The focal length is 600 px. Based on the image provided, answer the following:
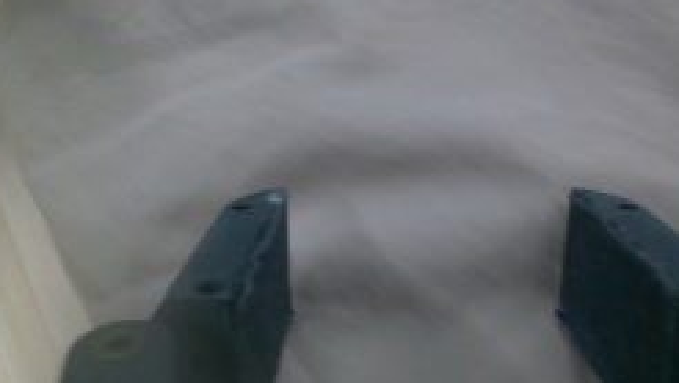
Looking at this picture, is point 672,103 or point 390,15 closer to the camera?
point 672,103

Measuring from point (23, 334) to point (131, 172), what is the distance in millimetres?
61

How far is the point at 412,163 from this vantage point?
18.5 cm

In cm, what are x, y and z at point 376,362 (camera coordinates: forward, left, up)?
(14.6, -0.9, -4.2)

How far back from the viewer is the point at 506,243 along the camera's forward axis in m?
0.16

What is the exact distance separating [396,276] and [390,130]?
51mm

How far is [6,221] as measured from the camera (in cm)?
21.6

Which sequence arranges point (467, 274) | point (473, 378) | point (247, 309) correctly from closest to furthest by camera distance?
1. point (247, 309)
2. point (473, 378)
3. point (467, 274)

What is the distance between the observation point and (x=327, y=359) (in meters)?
0.15

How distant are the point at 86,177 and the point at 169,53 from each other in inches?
2.39

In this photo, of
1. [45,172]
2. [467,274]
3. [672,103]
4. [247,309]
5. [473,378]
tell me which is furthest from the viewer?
[45,172]

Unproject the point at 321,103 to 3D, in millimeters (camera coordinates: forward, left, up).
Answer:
(207, 6, 30)

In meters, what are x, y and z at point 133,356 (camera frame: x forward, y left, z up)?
(0.066, 0.022, -0.018)

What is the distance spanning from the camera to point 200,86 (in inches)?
9.00

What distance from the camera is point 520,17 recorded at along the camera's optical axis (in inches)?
8.64

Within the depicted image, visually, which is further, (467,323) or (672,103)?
(672,103)

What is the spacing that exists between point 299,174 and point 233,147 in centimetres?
2.7

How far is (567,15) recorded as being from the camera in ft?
0.70

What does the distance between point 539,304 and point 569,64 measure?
95 mm

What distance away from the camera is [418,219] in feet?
0.57

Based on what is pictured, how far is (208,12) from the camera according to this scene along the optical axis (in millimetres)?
249

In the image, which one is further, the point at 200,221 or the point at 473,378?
the point at 200,221

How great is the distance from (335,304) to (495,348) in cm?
4.5
